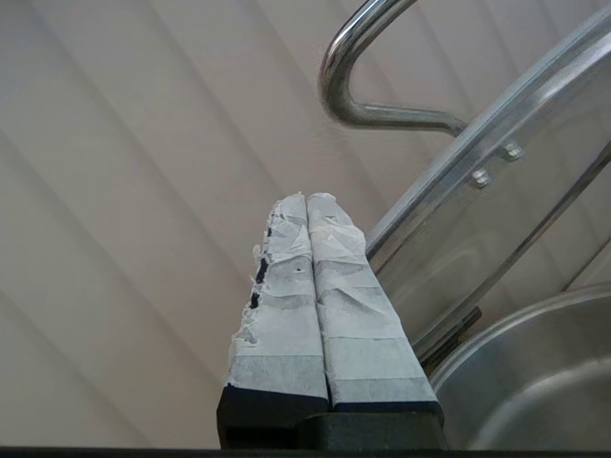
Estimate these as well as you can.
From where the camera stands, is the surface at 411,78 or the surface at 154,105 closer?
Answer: the surface at 154,105
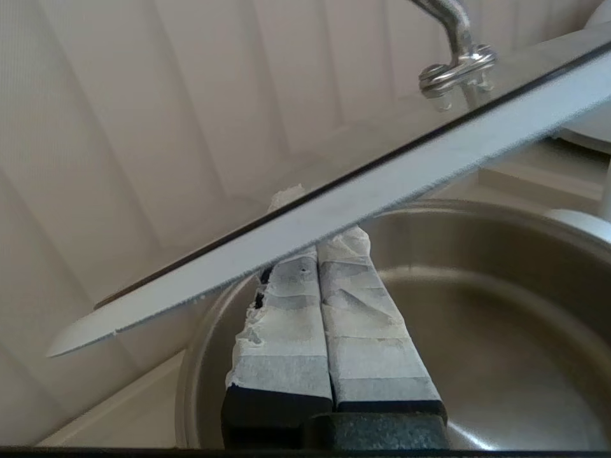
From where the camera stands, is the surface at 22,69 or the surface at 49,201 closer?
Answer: the surface at 22,69
